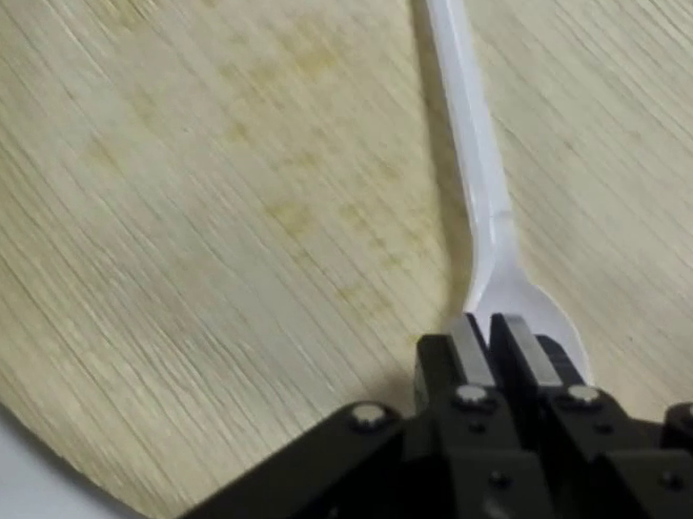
- the white plastic spoon at x=463, y=98 distance to camera: 7.8 inches.
- camera-to-spot at pixel x=405, y=440 distance: 4.7 inches.
- the round pale wooden plate at x=153, y=162 ↔ the white plastic spoon at x=463, y=98 distance: 3.2 inches.
- the round pale wooden plate at x=153, y=162 distance from viewpoint: 7.8 inches.
- the spot at pixel x=82, y=306 camera depth: 7.8 inches.
